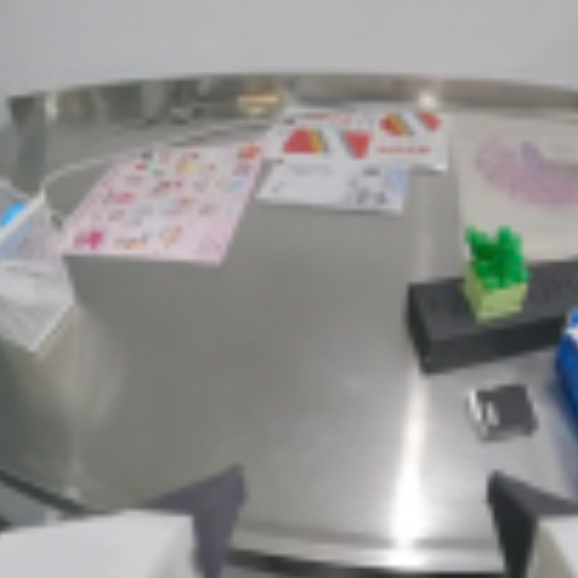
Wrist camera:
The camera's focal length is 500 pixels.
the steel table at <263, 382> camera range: 0.338 m
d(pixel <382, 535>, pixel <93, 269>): 0.346 m
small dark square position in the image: <501, 410>
